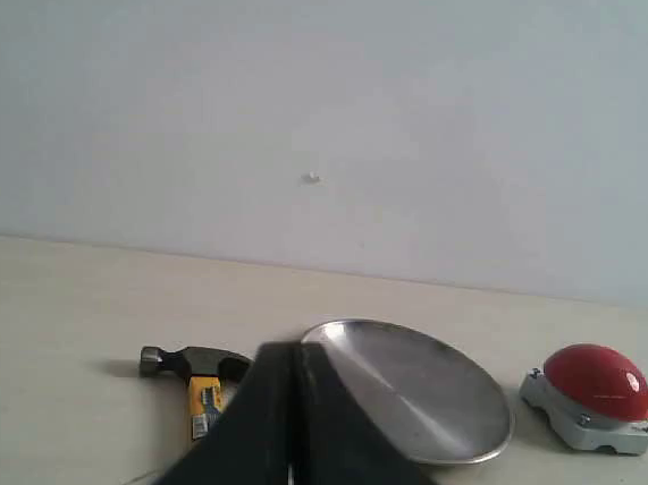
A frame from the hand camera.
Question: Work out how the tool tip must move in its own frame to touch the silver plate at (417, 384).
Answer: 0.120 m right, 0.250 m down, 0.350 m forward

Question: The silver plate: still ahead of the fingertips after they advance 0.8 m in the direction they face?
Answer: No

